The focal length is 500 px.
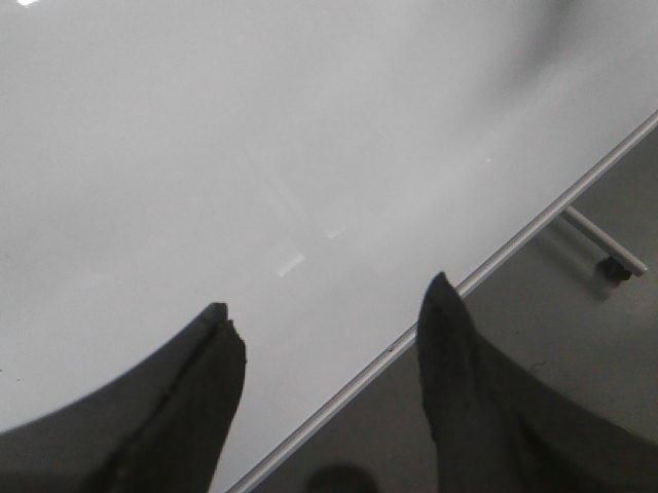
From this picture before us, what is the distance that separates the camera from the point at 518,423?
73 millimetres

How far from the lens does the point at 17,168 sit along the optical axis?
263mm

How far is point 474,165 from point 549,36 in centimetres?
12.4

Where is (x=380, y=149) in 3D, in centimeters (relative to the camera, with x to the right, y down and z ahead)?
(3.8, -5.6, 37.8)

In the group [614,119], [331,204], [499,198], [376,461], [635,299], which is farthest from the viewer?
[635,299]

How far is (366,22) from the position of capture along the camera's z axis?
1.106 ft

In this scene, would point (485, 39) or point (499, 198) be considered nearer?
point (485, 39)

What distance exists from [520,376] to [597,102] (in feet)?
1.595

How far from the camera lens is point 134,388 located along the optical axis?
0.080m

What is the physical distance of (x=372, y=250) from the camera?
407 mm

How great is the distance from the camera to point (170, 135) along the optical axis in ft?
0.982

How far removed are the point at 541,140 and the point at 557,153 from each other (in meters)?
0.032

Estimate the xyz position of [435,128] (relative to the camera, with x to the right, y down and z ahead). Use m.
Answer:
(0.083, -0.075, 0.398)

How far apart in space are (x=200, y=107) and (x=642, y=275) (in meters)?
1.225

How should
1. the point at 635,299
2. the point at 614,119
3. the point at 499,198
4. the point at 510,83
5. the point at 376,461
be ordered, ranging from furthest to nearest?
the point at 635,299, the point at 376,461, the point at 614,119, the point at 499,198, the point at 510,83

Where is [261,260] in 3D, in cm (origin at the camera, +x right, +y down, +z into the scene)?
(-4.9, 2.6, 35.9)

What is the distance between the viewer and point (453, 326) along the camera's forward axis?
101mm

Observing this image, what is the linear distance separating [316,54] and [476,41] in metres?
0.139

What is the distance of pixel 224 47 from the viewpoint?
0.300 metres

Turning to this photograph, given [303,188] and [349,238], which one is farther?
[349,238]

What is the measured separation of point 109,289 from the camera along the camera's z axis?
12.14 inches

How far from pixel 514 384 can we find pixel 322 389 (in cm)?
36.6

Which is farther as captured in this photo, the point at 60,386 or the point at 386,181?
the point at 386,181
